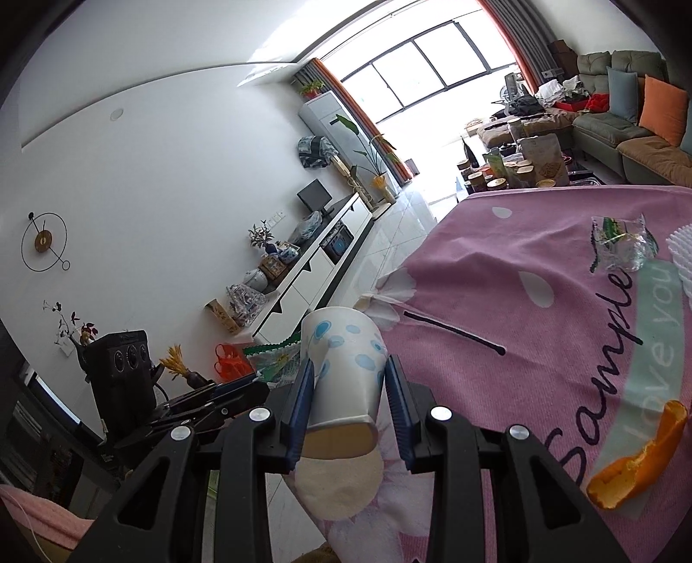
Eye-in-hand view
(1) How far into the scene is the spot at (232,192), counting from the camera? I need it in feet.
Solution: 6.5 feet.
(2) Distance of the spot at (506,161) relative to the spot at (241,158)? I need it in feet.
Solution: Close to 7.2 feet.
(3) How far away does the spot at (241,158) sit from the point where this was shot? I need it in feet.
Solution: Roughly 6.8 feet from the viewpoint.
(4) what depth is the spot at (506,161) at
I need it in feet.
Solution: It's about 2.9 feet away.
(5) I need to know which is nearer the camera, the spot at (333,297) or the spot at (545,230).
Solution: That's the spot at (545,230).
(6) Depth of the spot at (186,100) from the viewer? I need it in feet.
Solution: I'd estimate 5.3 feet.
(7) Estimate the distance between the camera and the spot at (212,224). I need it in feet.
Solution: Looks like 5.9 feet.
